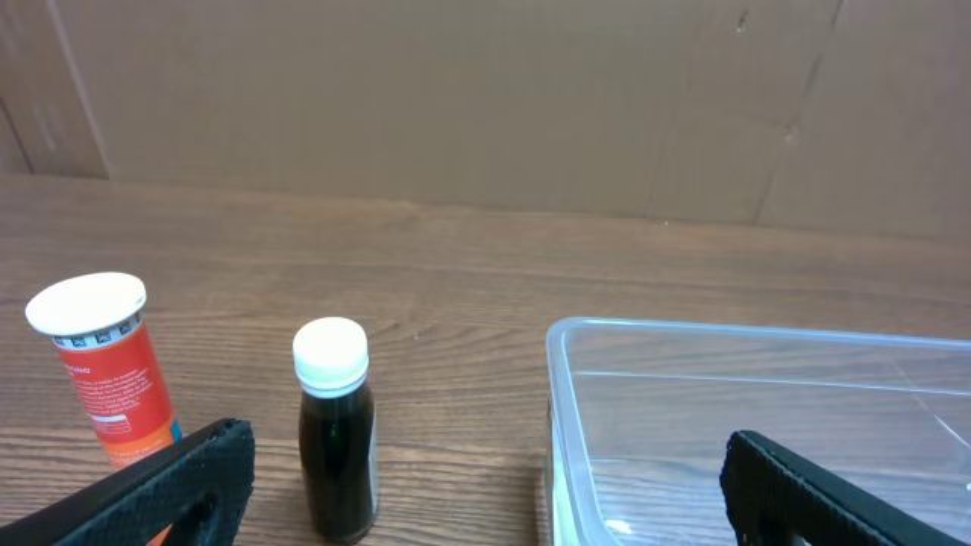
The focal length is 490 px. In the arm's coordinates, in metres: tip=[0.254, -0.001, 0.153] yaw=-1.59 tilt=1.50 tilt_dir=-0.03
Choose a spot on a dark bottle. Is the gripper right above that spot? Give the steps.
Dark bottle: pixel (336, 433)
Going straight down, the gripper lands: below the image
Error right in the image ≈ -0.052 m
Error up in the image ≈ 0.075 m
Image right, in the arm's axes = (cos(yaw), sin(yaw)) = (cos(-1.59), sin(-1.59)) = (-0.019, -1.000)
Image up, in the arm's axes = (-sin(yaw), cos(yaw)) = (1.000, -0.019)
Move = error right × image right + error up × image up = -0.052 × (-0.019, -1.000) + 0.075 × (1.000, -0.019) = (0.076, 0.051) m
New position = tip + move = (0.254, -0.001) + (0.076, 0.051) = (0.330, 0.050) m
Length of the move = √(0.076² + 0.051²) = 0.092 m
Lined up (within 0.02 m)? 0.092 ≥ 0.02, so no
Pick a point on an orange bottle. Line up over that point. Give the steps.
Orange bottle: pixel (105, 372)
Going straight down, the gripper lands: below the image
Error right in the image ≈ -0.132 m
Error up in the image ≈ 0.069 m
Image right, in the arm's axes = (cos(yaw), sin(yaw)) = (cos(-1.59), sin(-1.59)) = (-0.019, -1.000)
Image up, in the arm's axes = (-sin(yaw), cos(yaw)) = (1.000, -0.019)
Move = error right × image right + error up × image up = -0.132 × (-0.019, -1.000) + 0.069 × (1.000, -0.019) = (0.072, 0.131) m
New position = tip + move = (0.254, -0.001) + (0.072, 0.131) = (0.326, 0.130) m
Length of the move = √(0.072² + 0.131²) = 0.149 m
Lined up to begin with (within 0.02 m)? 0.149 ≥ 0.02, so no
